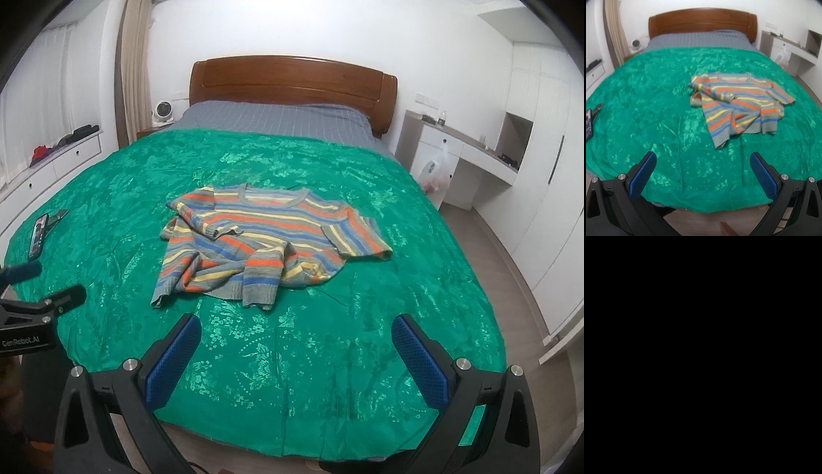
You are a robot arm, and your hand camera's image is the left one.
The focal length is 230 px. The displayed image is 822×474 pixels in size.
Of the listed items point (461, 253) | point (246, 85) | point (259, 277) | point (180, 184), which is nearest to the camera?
point (259, 277)

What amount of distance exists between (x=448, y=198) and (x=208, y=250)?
263.0 centimetres

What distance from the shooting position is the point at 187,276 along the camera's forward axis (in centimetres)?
32.6

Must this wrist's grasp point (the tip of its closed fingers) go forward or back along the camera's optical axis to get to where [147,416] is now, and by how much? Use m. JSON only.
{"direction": "back", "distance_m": 0.087}

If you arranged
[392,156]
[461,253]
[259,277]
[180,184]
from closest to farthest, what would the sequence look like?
[259,277] < [461,253] < [180,184] < [392,156]

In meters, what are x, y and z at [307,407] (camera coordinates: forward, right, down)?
(0.228, 0.017, 0.194)

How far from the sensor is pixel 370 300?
1.175 ft

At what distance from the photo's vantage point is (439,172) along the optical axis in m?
1.442

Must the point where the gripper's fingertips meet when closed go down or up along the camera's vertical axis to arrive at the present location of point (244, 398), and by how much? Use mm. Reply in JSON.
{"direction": "down", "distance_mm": 147}

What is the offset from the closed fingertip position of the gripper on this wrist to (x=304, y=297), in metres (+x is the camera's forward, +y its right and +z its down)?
(0.220, 0.016, 0.039)

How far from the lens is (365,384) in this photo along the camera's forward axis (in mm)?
250

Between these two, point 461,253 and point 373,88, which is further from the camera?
point 373,88

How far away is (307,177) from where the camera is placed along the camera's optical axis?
69.9cm

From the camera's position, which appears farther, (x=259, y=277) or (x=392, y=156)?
(x=392, y=156)

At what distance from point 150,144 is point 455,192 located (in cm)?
282.8

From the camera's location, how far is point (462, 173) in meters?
1.844

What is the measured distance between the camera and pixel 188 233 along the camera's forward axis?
0.408 metres

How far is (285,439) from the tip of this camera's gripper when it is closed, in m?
0.200

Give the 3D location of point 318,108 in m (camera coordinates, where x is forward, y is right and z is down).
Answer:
(1.505, 0.190, -1.114)

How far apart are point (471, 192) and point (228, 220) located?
9.007ft

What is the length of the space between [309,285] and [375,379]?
0.609 ft

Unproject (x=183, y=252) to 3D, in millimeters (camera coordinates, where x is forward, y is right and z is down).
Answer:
(358, -191, 4)

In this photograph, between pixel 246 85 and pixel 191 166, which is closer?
pixel 191 166

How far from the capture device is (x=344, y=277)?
0.393 m

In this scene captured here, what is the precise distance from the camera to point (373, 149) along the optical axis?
1.147m

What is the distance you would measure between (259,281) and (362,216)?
340 millimetres

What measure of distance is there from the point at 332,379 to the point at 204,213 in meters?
0.418
